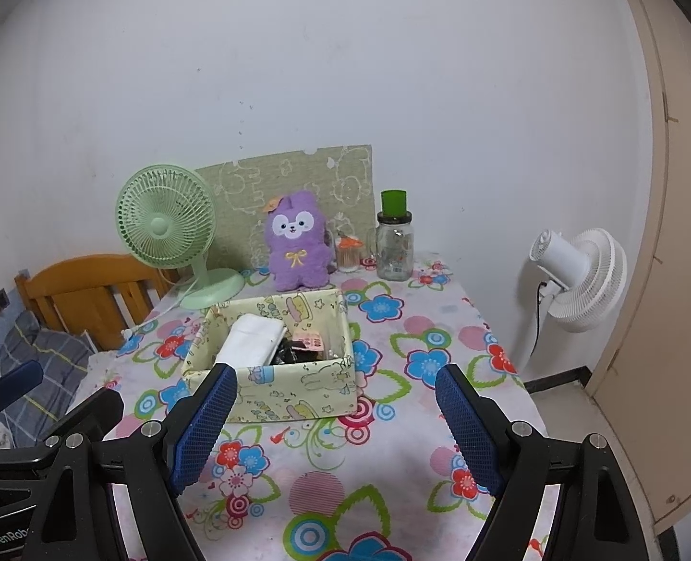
**Question:** What is the depth value of the point at column 491, row 174?
[a] 13 cm [b] 23 cm [c] 39 cm [d] 66 cm
**Answer:** [d]

**Question:** Can you tell if the point at column 161, row 233 is more than 60 cm away from the camera?
[a] Yes [b] No
**Answer:** [b]

**Question:** Determine whether the point at column 100, row 238 is positioned farther from the camera than the point at column 387, row 418.
[a] Yes [b] No
**Answer:** [a]

**Question:** Along the viewing direction, how far away is the point at column 345, row 89?
[a] 28 cm [b] 56 cm
**Answer:** [b]

